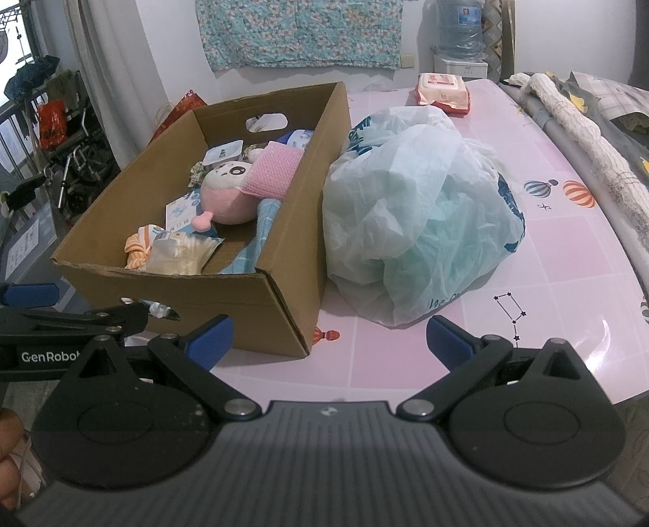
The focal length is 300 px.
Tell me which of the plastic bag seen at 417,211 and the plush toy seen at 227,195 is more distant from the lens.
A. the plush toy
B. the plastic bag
A. the plush toy
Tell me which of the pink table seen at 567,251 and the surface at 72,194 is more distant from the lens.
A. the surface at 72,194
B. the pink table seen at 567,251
A. the surface at 72,194
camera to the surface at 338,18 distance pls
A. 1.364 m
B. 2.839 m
A. 1.364 m
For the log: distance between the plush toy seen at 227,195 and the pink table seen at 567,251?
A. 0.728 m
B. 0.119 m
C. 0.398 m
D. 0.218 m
C. 0.398 m
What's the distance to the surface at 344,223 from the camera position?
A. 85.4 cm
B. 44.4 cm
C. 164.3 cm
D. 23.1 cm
D. 23.1 cm
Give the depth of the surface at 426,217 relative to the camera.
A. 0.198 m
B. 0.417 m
A. 0.198 m
